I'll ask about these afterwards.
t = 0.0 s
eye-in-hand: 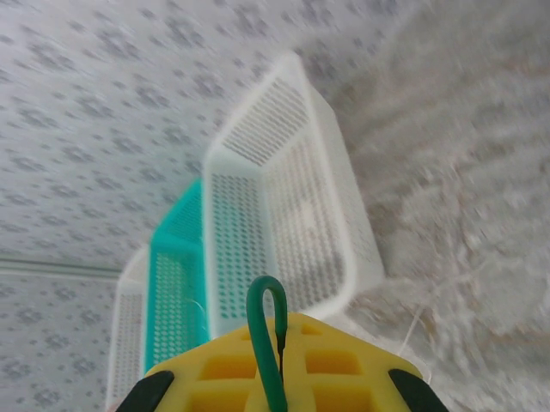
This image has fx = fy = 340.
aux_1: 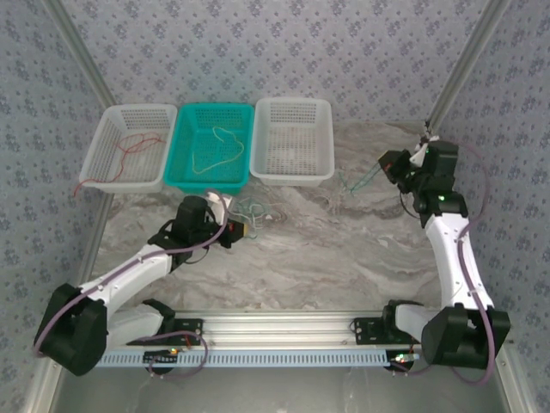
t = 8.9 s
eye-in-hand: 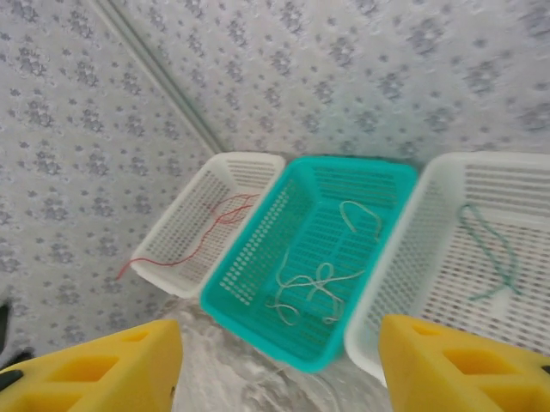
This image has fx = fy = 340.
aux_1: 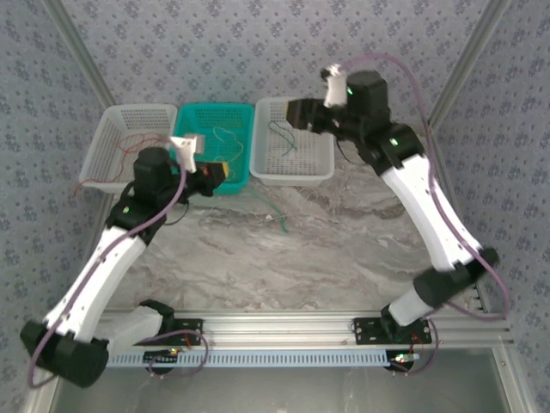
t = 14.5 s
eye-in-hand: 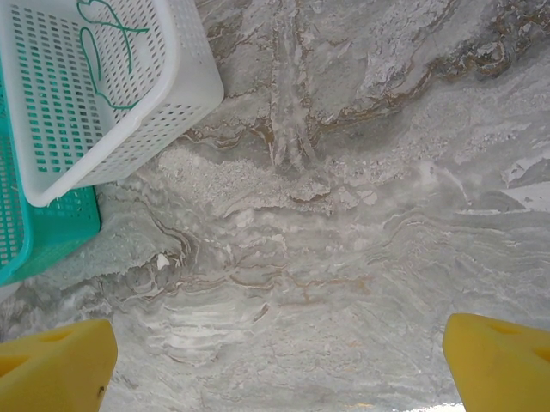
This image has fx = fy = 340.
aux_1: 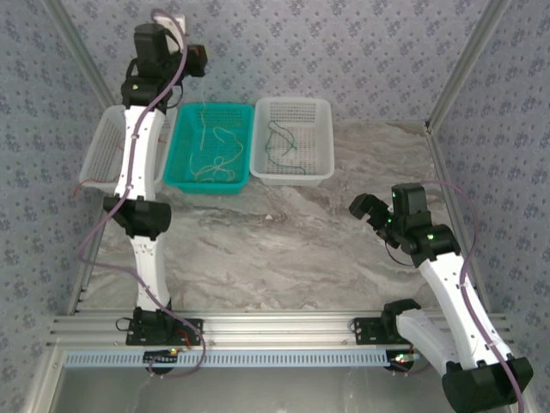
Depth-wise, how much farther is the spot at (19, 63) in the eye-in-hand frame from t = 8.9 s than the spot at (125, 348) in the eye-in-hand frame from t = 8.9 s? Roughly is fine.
19 inches
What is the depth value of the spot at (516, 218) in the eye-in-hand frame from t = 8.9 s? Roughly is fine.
20 inches
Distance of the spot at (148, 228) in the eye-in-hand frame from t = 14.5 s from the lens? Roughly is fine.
16 inches
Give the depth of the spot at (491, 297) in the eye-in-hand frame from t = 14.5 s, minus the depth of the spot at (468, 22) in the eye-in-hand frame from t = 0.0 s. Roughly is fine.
-6 inches
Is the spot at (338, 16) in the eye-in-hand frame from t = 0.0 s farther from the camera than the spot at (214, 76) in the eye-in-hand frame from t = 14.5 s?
yes
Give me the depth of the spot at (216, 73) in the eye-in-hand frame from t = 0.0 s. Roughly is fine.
19 inches
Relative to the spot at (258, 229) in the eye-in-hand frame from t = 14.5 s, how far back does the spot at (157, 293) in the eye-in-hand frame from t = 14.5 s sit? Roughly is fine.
3 inches
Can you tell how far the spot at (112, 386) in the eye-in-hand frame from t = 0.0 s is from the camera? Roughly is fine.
31 inches
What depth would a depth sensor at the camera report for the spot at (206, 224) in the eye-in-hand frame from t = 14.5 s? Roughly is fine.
14 inches
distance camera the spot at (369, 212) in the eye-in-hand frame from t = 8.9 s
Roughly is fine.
25 inches
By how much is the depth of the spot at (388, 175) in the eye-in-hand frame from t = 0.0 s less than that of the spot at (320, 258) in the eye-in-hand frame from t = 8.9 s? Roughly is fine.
9 inches
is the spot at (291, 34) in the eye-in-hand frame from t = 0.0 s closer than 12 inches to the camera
no
